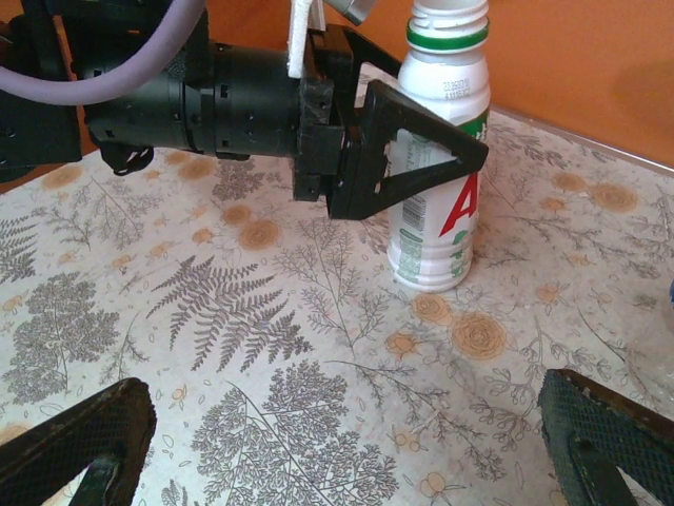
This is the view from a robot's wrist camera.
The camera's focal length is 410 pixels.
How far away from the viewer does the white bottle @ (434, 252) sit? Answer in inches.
11.2 in
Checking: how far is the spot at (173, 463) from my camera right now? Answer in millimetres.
258 mm
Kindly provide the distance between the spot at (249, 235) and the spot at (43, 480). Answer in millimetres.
335 mm
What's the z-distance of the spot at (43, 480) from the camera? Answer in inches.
2.5 in
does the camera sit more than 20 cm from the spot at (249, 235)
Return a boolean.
true
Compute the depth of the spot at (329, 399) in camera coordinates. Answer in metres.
0.275 m
